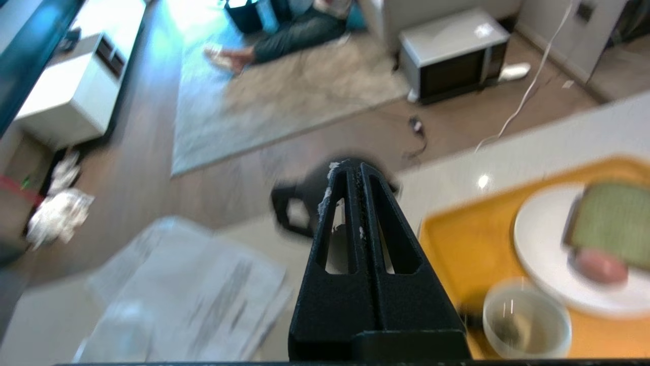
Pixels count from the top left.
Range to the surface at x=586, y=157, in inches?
About 23.2 inches.
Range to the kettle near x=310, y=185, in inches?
About 17.5 inches.
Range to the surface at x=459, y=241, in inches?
About 22.1 inches.
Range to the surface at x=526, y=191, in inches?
About 22.4 inches.
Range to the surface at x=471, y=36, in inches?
About 67.6 inches.
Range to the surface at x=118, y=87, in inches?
About 96.3 inches.
